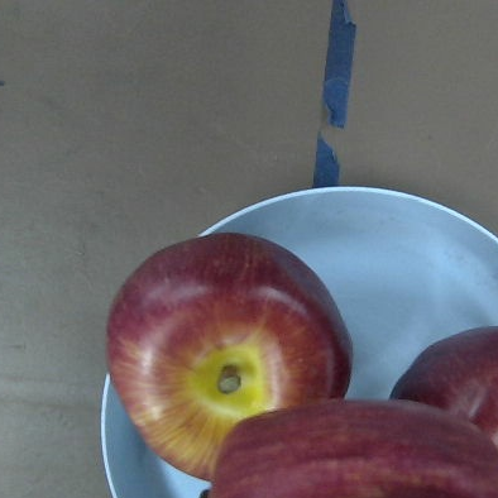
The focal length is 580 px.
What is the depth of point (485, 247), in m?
0.220
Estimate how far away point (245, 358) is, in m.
0.167
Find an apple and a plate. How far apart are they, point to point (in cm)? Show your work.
Apple: pixel (226, 331), depth ≈ 16.4 cm
Plate: pixel (415, 274), depth ≈ 23.3 cm
Gap across the image ≈ 6.7 cm
Depth gap = 23.3 - 16.4 = 6.9 cm
Distance = √(gap across the image² + depth gap²) = √(6.7² + 6.9²) = 9.6 cm
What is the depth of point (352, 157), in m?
0.229
